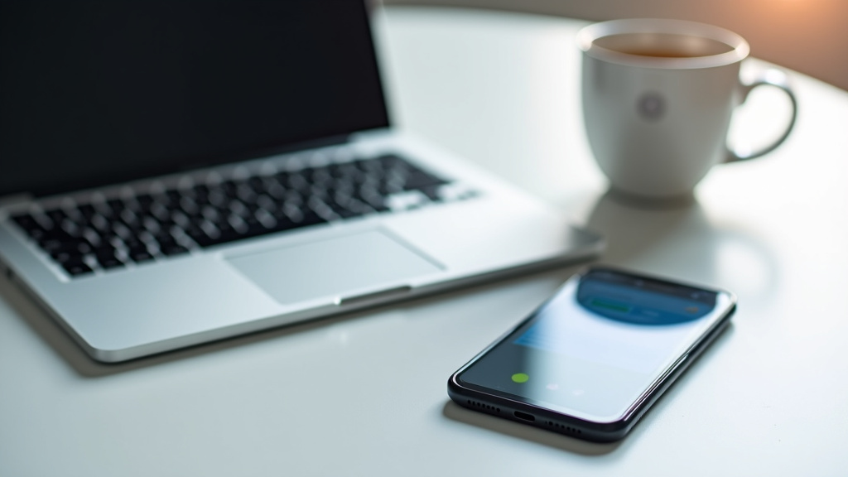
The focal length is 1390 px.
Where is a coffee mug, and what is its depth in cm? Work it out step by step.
Location: (664, 103)
Edge pixels: (588, 135), (778, 70)
Apparent size = √((778 − 588)² + (135 − 70)²) = 201 px
Physical size ≈ 11.2 cm
Distance from the camera = focal length × physical size ÷ apparent size = 1390 × 11.2 ÷ 201 = 77.5 cm
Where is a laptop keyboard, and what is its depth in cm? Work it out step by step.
Location: (225, 212)
Edge pixels: (29, 236), (469, 192)
Apparent size = √((469 − 29)² + (236 − 192)²) = 442 px
Physical size ≈ 23.8 cm
Distance from the camera = focal length × physical size ÷ apparent size = 1390 × 23.8 ÷ 442 = 74.8 cm
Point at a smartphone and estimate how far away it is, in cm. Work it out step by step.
Location: (595, 353)
Edge pixels: (460, 404), (735, 297)
Apparent size = √((735 − 460)² + (404 − 297)²) = 295 px
Physical size ≈ 13.1 cm
Distance from the camera = focal length × physical size ÷ apparent size = 1390 × 13.1 ÷ 295 = 61.7 cm
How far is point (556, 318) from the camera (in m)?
0.655
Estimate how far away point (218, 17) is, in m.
0.821
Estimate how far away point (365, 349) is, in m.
0.641
